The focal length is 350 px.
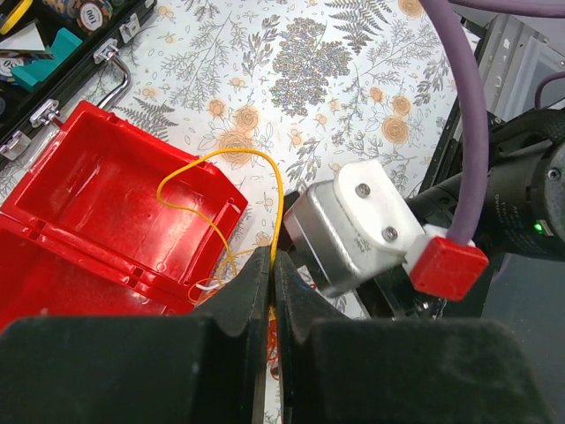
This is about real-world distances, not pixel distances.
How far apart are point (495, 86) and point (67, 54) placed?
1.919 feet

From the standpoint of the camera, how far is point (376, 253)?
13.7 cm

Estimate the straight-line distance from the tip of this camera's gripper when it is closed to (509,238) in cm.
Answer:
11.3

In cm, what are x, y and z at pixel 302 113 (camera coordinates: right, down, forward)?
(3.5, -13.1, 44.6)

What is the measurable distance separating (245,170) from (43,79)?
0.228m

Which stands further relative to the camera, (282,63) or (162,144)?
(282,63)

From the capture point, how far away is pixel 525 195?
143mm

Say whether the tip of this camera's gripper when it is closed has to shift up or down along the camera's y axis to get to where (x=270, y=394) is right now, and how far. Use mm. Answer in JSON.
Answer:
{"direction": "down", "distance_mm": 173}

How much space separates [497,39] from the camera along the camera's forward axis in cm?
54.8

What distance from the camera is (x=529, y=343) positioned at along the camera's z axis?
446mm

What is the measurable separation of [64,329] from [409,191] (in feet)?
1.536

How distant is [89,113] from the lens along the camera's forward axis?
31.1 cm

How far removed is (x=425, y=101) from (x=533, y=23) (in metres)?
0.264

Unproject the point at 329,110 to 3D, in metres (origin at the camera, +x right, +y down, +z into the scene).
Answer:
(0.071, -0.137, 0.456)

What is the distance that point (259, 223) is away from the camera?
1.327ft

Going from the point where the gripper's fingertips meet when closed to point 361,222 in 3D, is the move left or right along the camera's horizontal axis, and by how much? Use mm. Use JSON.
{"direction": "right", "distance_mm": 35}

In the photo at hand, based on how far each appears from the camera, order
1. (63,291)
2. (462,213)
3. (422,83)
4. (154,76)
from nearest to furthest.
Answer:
(462,213)
(63,291)
(154,76)
(422,83)

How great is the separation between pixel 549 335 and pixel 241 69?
534 millimetres

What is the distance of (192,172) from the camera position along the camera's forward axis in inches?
13.42

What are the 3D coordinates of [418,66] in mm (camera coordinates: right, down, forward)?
(210, -217, 503)

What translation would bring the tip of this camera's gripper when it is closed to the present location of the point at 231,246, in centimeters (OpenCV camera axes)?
(-4.8, 1.8, 24.3)

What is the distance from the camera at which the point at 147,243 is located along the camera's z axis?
372 millimetres

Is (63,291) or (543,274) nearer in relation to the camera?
(63,291)

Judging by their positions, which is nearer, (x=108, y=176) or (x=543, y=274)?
(x=108, y=176)

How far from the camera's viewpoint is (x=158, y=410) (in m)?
0.029

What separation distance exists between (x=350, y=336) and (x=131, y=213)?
0.380 meters

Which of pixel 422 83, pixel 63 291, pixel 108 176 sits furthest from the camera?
pixel 422 83
